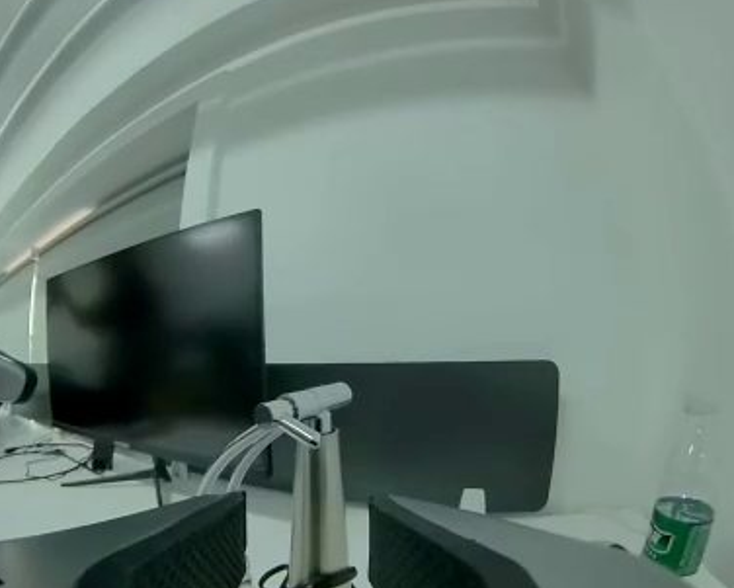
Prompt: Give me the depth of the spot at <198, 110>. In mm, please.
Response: 737

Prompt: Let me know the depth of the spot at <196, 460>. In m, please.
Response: 0.338

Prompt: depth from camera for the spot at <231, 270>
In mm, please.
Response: 363

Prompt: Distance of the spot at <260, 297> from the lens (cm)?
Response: 35.6

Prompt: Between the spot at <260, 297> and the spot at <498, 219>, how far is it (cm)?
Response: 42.2

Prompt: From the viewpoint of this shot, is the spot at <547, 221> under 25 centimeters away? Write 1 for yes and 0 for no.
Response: 0

